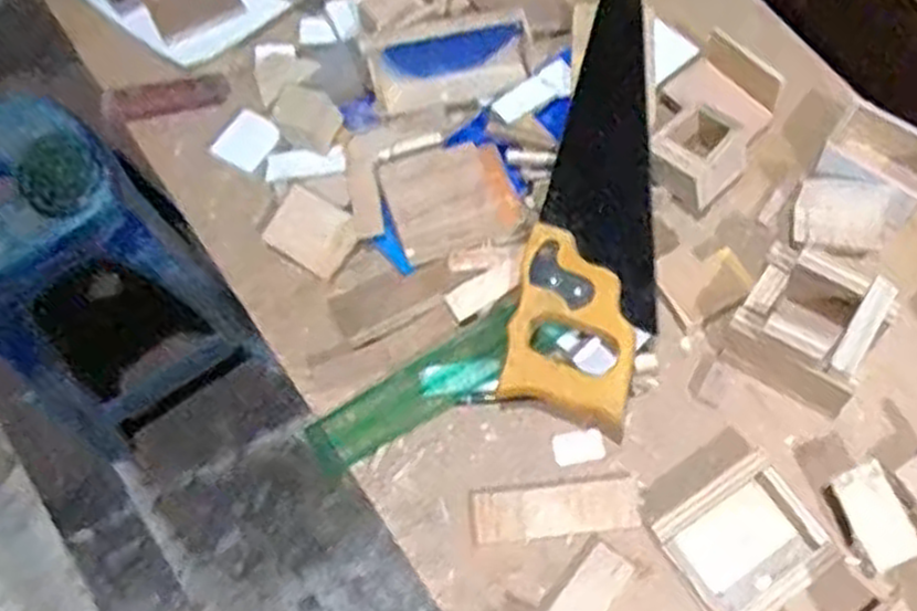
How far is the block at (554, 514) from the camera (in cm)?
62.4
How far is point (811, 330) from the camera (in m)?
0.599
